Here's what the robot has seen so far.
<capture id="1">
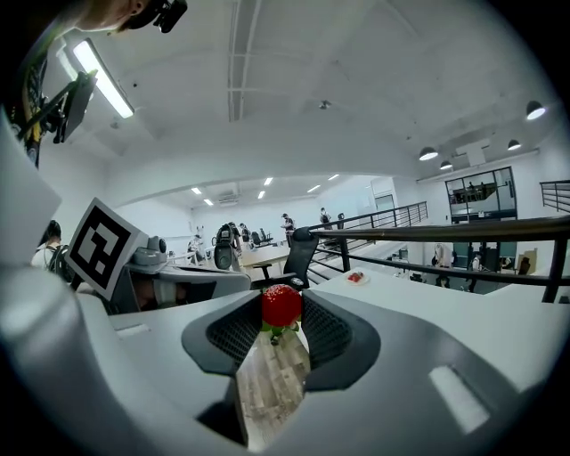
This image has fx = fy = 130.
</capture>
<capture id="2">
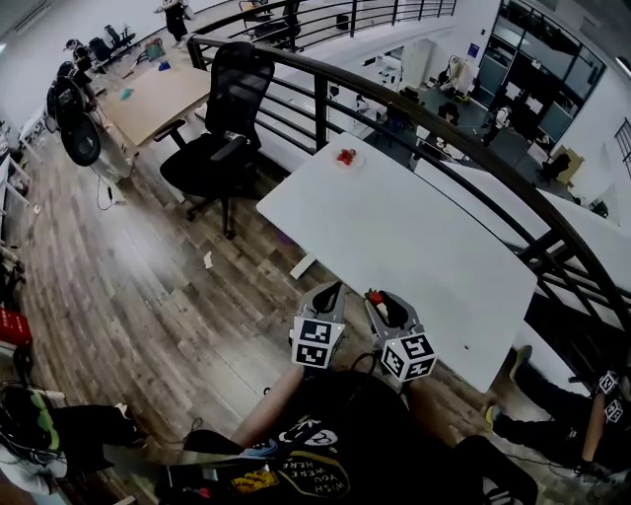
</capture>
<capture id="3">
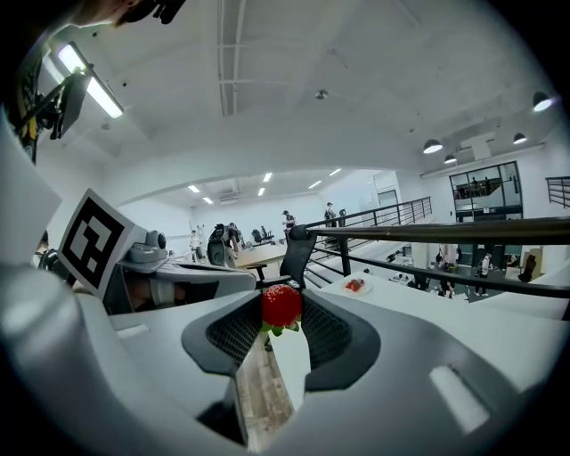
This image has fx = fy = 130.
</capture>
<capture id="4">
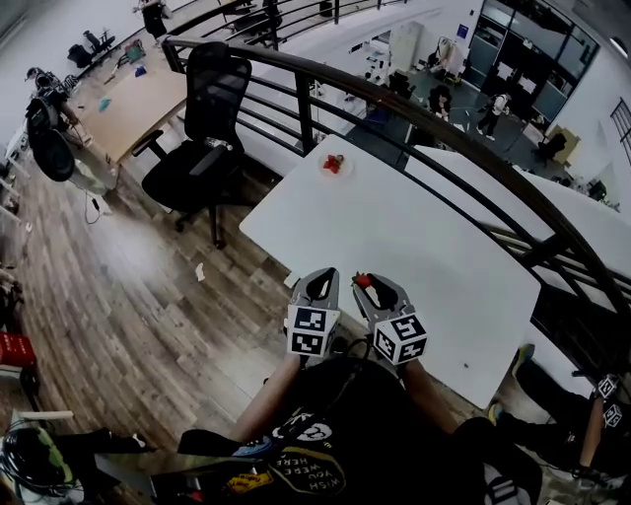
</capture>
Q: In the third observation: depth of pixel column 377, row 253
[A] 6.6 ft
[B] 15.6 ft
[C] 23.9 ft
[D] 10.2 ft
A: [D]
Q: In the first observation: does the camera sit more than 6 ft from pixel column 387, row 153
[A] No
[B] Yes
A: [B]
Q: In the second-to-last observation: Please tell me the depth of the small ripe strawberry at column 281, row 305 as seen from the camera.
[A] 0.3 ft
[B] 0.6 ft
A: [A]
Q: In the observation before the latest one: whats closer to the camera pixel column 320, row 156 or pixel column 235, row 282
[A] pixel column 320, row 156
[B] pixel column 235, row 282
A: [B]
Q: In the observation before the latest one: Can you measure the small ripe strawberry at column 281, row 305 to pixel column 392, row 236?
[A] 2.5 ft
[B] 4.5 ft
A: [A]
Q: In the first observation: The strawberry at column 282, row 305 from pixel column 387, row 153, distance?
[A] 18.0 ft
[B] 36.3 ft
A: [A]
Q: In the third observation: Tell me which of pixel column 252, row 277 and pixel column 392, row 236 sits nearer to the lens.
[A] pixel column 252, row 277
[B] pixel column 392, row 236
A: [A]
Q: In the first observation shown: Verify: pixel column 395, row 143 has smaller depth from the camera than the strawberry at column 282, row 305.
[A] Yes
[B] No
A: [B]
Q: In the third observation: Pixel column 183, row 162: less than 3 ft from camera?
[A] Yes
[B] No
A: [B]
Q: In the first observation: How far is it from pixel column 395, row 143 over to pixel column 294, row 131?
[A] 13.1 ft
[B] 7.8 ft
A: [A]
